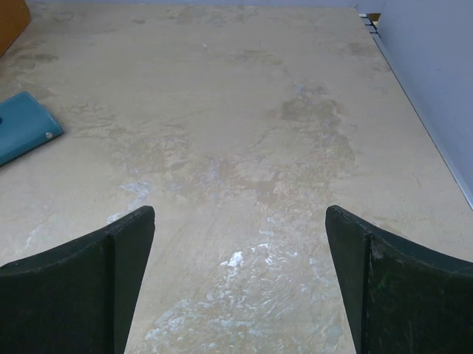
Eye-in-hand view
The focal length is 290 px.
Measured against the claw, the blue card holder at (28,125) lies left.
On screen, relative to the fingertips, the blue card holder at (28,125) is higher.
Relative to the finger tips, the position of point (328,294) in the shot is lower.
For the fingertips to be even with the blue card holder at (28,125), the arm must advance 16 cm.
